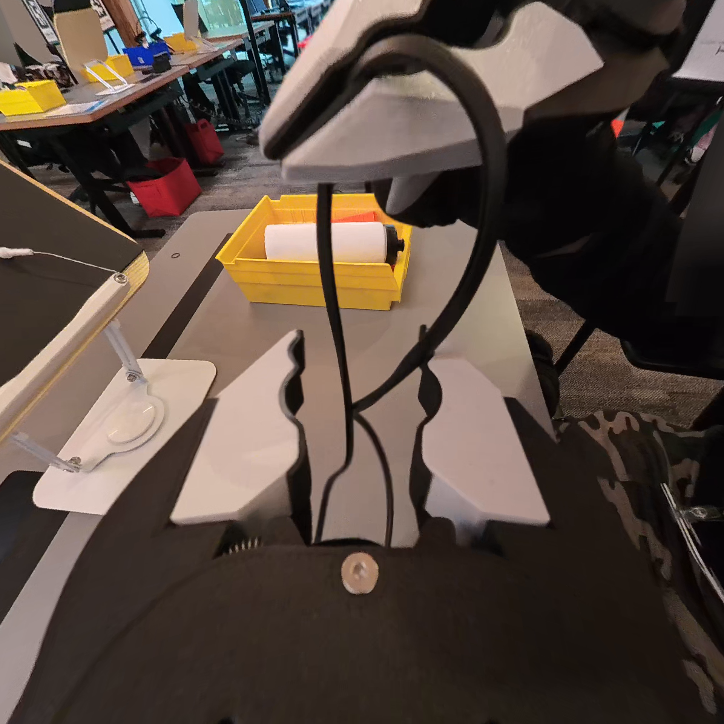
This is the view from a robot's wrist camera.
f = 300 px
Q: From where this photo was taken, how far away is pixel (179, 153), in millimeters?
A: 2690 millimeters or so.
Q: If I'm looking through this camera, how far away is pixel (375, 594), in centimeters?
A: 4.7 centimeters.
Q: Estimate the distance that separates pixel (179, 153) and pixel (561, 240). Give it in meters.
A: 3.516 meters or so.
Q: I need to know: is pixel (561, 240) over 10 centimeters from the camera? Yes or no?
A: yes
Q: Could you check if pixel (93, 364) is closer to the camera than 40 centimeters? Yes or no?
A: no
